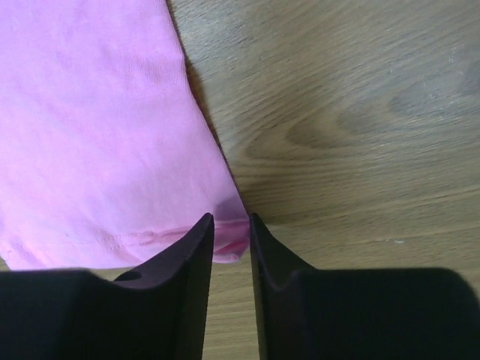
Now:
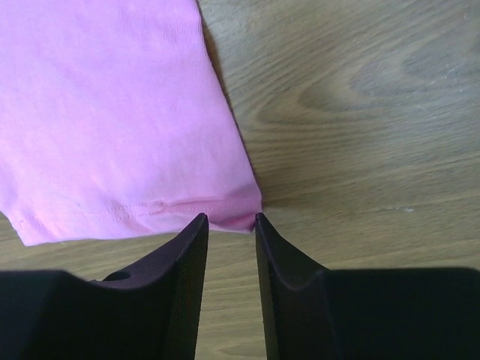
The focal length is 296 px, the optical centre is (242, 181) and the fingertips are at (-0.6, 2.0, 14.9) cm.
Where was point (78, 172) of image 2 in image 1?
[66, 203]
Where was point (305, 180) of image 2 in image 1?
[295, 213]
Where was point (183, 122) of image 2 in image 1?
[170, 156]
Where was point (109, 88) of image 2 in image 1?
[93, 123]
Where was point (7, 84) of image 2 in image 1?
out of view
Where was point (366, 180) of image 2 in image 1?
[356, 213]
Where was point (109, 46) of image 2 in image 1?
[91, 84]
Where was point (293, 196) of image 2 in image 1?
[283, 228]
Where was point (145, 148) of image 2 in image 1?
[132, 180]
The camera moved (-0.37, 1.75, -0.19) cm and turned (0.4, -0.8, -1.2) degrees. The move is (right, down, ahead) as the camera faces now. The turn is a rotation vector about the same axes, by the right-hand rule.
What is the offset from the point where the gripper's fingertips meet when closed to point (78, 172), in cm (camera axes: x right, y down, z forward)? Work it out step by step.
Same point in image 1: (66, 203)
Lens distortion: small
With the camera's turn undone = (66, 203) rotated by (-0.4, 0.8, 1.2) degrees = (71, 201)
Parallax in y = 201 - 172 = 29 px
Pixels from centre = 201 - 181 = 20 px
Depth = (focal length · move down - pixels from centre · move ahead) / parallax = (296 · 1.75 - 20 · (-0.19)) / 29 = (518 - (-3.8)) / 29 = 521.8 / 29 = 18.0 cm
Right of the camera = (x - centre x) · depth / focal length = (78 - 242) · 18.0 / 296 = -10.0 cm
Down from the camera = (y - centre y) · depth / focal length = (172 - 181) · 18.0 / 296 = -0.5 cm
From the fingertips = (right, down, depth) - fingertips = (-10.0, -0.5, 18.0) - (-0.6, 2.0, 14.9) = (-9.4, -2.5, 3.1) cm
If I closed now, would that point be between the fingertips? no
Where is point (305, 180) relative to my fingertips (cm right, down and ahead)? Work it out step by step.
Same point in image 1: (295, 213)
Lens distortion: small
With the camera's turn undone = (295, 213) rotated by (-0.4, 0.8, 1.2) degrees = (299, 216)
Parallax in y = 216 - 180 = 36 px
Pixels from centre = 216 - 181 = 35 px
Depth = (focal length · move down - pixels from centre · move ahead) / parallax = (296 · 1.75 - 35 · (-0.19)) / 36 = (518 - (-6.65)) / 36 = 524.65 / 36 = 14.6 cm
Right of the camera = (x - centre x) · depth / focal length = (305 - 242) · 14.6 / 296 = 3.1 cm
Down from the camera = (y - centre y) · depth / focal length = (180 - 181) · 14.6 / 296 = 0.0 cm
From the fingertips = (right, down, depth) - fingertips = (3.1, 0.0, 14.6) - (-0.6, 2.0, 14.9) = (3.7, -2.0, -0.3) cm
If I closed now, would that point be between the fingertips? maybe
